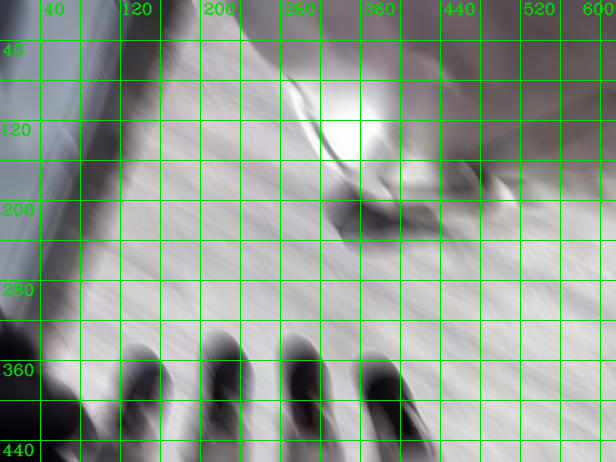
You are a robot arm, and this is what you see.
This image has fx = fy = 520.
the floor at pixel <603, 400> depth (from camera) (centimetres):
57.5
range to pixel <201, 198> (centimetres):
62.9
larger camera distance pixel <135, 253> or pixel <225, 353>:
pixel <135, 253>
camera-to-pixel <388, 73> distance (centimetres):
14.3
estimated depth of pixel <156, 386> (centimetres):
15.8
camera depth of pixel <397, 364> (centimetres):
61.2
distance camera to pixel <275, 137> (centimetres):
60.1
